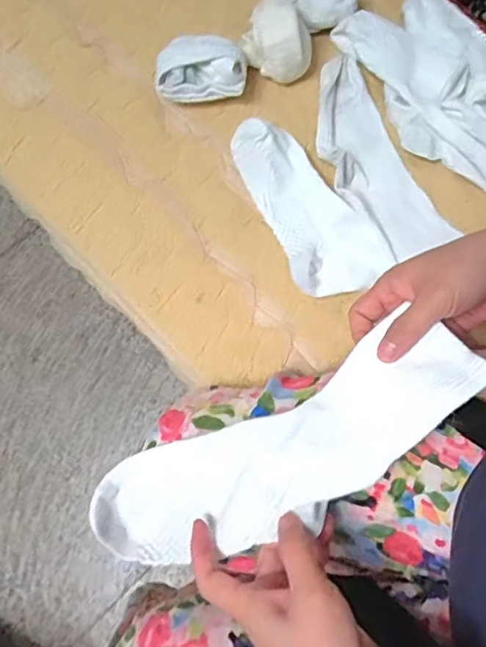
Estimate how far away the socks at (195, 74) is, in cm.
58.3
